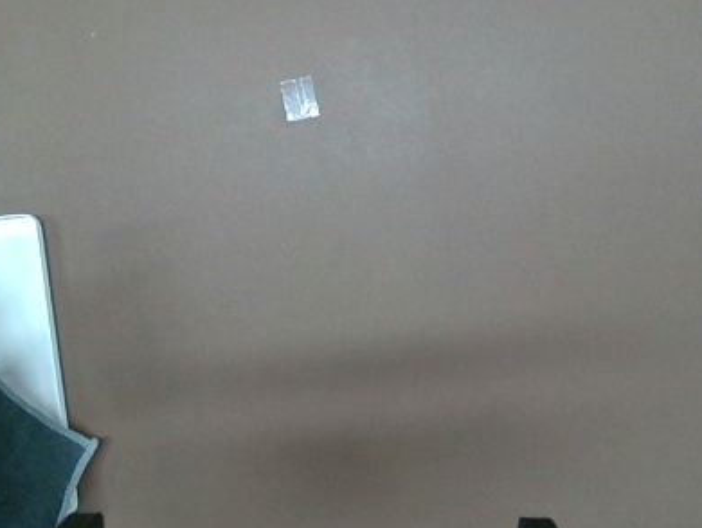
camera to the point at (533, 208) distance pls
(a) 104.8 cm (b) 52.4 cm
b
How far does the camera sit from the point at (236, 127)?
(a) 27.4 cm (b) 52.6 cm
b
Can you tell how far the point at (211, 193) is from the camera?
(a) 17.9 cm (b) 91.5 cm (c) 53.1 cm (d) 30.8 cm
c
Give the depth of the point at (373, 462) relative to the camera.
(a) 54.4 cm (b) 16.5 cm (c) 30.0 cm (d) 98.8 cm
a
